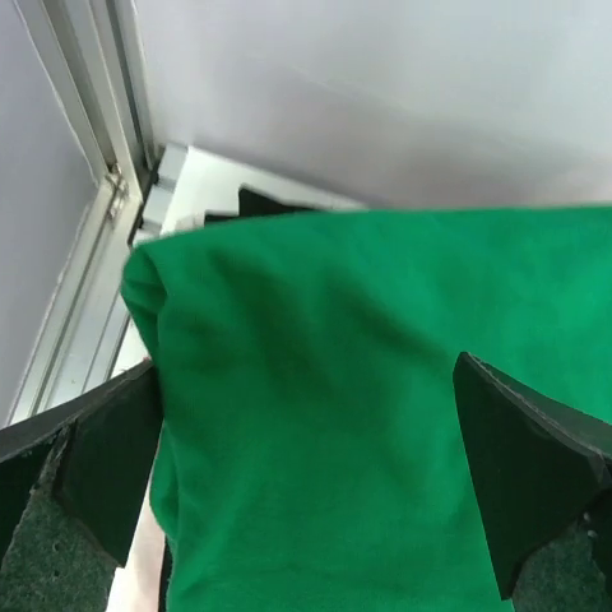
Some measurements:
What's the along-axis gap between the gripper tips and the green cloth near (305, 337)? 0.7 inches
